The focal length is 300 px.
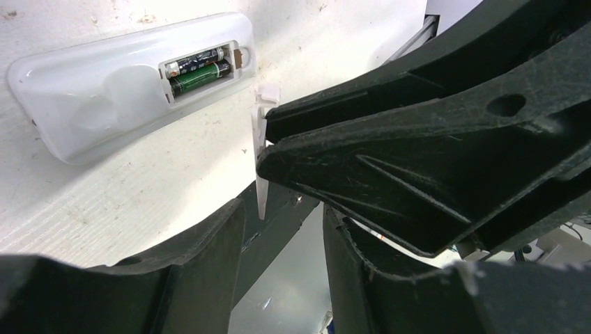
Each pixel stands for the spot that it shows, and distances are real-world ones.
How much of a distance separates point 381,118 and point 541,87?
4.1 cm

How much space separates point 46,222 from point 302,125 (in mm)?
140

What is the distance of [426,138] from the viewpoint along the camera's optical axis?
9.5cm

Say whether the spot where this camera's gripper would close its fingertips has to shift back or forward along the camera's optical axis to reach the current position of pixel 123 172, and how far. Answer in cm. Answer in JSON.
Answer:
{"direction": "forward", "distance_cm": 2.7}

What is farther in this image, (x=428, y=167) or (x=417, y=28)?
(x=417, y=28)

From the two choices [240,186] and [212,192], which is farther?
[240,186]

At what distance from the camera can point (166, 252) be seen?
8.1 centimetres

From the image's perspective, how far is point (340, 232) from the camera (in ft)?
0.32

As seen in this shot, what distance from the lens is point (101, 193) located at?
0.17m

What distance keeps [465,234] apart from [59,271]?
121mm

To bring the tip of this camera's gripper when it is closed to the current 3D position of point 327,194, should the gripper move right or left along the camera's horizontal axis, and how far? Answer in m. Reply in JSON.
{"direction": "right", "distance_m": 0.018}

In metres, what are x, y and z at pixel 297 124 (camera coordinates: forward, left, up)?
(0.123, -0.002, 0.019)

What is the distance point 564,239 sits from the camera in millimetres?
655

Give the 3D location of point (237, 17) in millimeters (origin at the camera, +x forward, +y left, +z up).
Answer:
(188, 35, 96)

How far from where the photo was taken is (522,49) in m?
0.10

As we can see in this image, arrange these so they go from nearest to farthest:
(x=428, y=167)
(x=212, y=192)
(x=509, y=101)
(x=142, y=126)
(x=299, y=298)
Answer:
(x=509, y=101)
(x=428, y=167)
(x=142, y=126)
(x=212, y=192)
(x=299, y=298)

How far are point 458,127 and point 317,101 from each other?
0.05 metres

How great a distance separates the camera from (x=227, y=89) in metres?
0.20

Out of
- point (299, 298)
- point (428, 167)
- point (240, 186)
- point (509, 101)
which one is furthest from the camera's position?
point (299, 298)

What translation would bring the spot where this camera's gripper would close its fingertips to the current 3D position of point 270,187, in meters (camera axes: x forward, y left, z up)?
(0.162, 0.019, 0.000)

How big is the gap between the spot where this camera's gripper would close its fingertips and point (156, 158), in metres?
0.10

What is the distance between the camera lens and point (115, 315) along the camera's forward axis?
47 mm

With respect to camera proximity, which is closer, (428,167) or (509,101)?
(509,101)

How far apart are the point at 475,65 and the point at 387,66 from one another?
0.100 ft

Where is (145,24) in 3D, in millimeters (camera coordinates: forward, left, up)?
(159, 79, 78)

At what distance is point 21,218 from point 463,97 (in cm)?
19.3

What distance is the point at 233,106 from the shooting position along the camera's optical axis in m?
0.23
